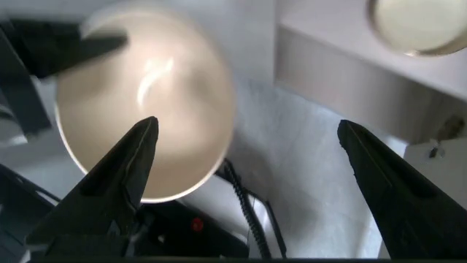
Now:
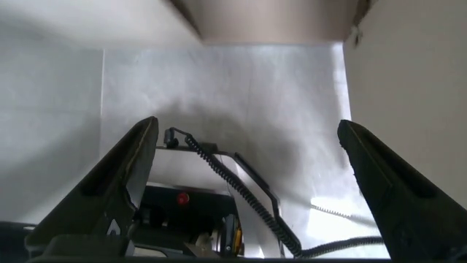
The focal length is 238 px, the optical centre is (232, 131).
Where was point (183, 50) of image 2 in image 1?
[246, 75]
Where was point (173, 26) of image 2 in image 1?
[261, 58]
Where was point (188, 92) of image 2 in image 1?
[233, 116]
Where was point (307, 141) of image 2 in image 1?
[328, 216]
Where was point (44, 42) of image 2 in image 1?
hidden
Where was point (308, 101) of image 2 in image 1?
[345, 179]
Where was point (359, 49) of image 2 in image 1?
[438, 166]
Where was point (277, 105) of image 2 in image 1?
[314, 169]
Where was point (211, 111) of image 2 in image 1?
[247, 144]
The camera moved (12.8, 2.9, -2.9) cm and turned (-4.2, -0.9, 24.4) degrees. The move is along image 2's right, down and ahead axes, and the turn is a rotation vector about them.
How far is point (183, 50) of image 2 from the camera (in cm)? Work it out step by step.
Same point in image 1: (246, 75)
Lens distortion: small
With the camera's turn undone = (246, 75) rotated by (4.2, 0.9, -24.4) degrees = (221, 55)
Parallax in x = 221 - 183 = 38 px
Pixels from centre = 221 - 232 = -11 px
Depth = (focal length * move right - pixels from centre * move ahead) / parallax = (238 * 12.8 - (-11) * (-2.9)) / 38 = (3046.4 - 31.9) / 38 = 3014.5 / 38 = 79.3 cm
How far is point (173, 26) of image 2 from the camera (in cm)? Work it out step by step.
Same point in image 1: (261, 58)
Lens distortion: small
With the camera's turn undone = (261, 58) rotated by (4.2, 0.9, -24.4) degrees = (228, 32)
Parallax in x = 228 - 173 = 55 px
Pixels from centre = 228 - 232 = -4 px
Depth = (focal length * move right - pixels from centre * move ahead) / parallax = (238 * 12.8 - (-4) * (-2.9)) / 55 = (3046.4 - 11.6) / 55 = 3034.8 / 55 = 55.2 cm
